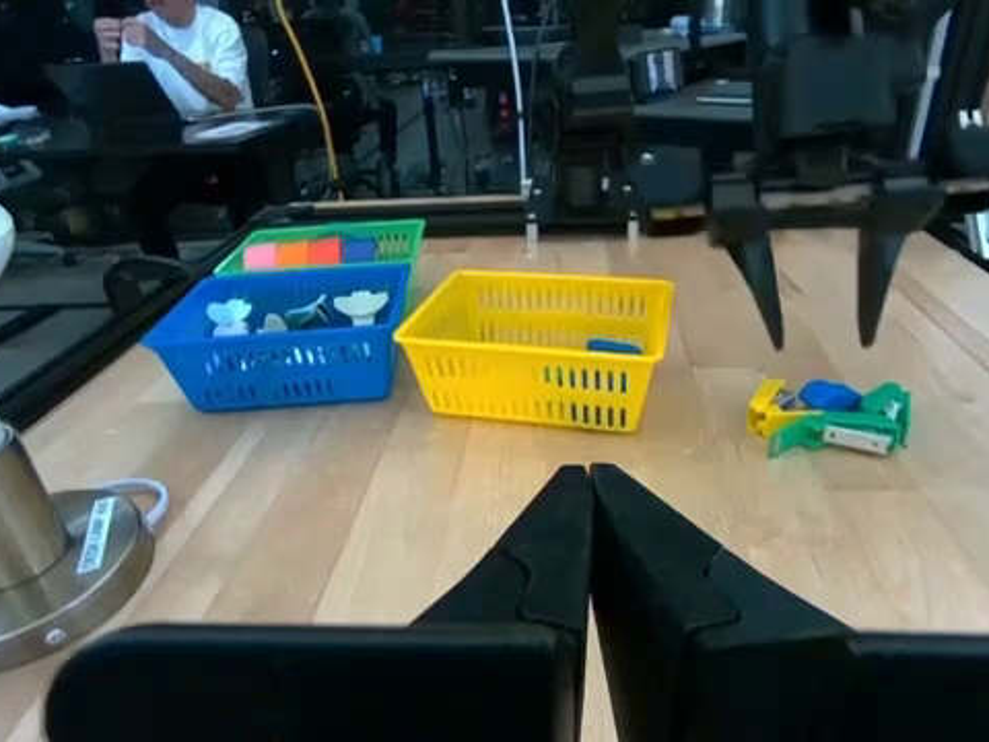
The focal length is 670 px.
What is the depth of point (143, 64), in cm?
203.0
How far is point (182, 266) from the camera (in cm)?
60.3
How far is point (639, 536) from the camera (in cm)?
7.7
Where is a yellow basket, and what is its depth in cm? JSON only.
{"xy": [489, 312], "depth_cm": 48.2}
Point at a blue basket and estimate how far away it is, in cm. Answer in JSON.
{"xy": [330, 363], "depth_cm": 40.8}
